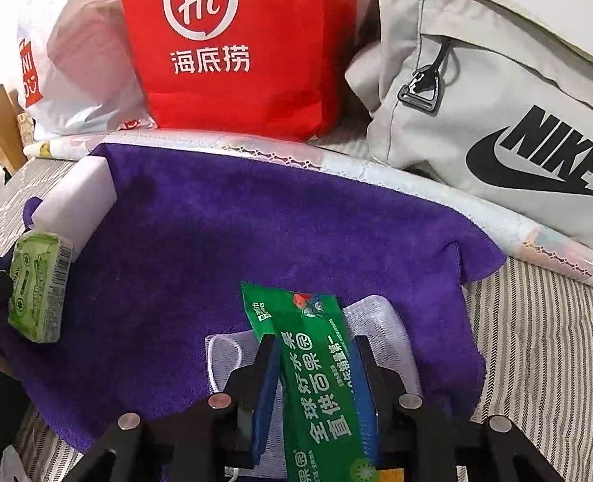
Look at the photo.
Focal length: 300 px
How far from the camera would you say the point at (506,97) is? Answer: Roughly 0.156 meters from the viewpoint.
Say the depth of the point at (84,193). Answer: Looks like 0.200 meters.
The point at (454,72) — depth? Answer: Looks like 0.173 meters.
Has the point at (438,436) got more than 0.1 meters of space between it and the camera? Return a boolean. Answer: False
